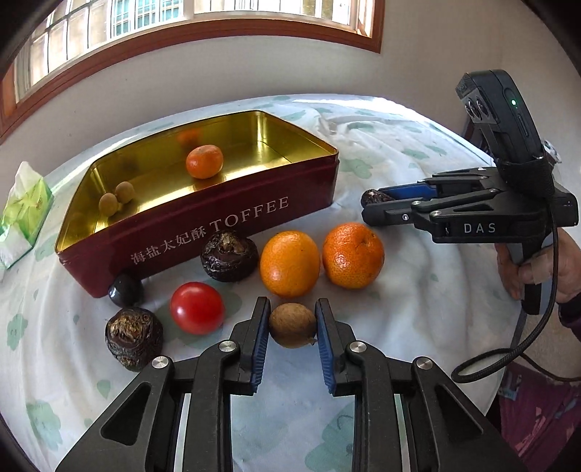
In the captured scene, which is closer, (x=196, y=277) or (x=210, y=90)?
(x=196, y=277)

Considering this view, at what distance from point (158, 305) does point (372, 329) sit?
136 millimetres

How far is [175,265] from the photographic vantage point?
14.8cm

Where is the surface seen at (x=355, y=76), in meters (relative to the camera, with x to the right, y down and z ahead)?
(0.270, -0.720, 0.718)

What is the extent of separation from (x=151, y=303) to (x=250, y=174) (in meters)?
0.108

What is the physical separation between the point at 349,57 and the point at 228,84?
511 millimetres

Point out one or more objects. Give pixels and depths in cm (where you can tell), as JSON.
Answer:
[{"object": "red toffee tin", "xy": [232, 225]}, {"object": "mandarin", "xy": [204, 161], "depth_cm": 20.7}, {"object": "small brown longan", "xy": [292, 325], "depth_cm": 10.3}]

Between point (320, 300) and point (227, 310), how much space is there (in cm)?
5.6

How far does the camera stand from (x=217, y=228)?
5.85 inches

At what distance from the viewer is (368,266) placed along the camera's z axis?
123 millimetres

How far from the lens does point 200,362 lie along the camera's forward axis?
0.069 meters

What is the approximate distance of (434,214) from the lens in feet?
0.369

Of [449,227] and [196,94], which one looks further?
[196,94]

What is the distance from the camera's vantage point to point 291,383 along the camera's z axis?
0.101 m

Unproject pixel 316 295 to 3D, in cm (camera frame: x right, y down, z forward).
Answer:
(1.5, 3.1, 13.7)

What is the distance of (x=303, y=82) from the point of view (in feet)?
2.165

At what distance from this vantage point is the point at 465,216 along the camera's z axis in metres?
0.096

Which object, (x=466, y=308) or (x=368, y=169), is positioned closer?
(x=466, y=308)
